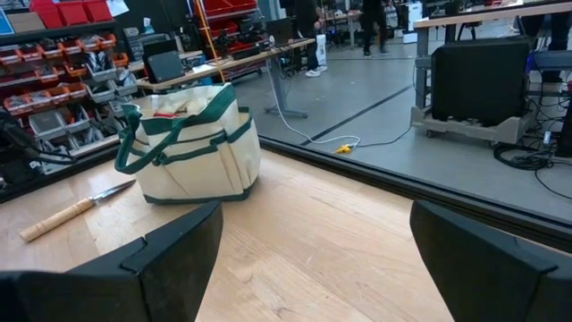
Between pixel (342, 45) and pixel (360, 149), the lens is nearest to pixel (360, 149).
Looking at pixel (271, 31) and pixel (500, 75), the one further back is pixel (271, 31).
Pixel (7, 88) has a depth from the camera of 5.7 feet.
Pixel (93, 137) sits 6.8 feet from the camera.
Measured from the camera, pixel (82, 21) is 6.1 feet away.
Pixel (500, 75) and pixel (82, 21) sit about 8.9 feet from each other.
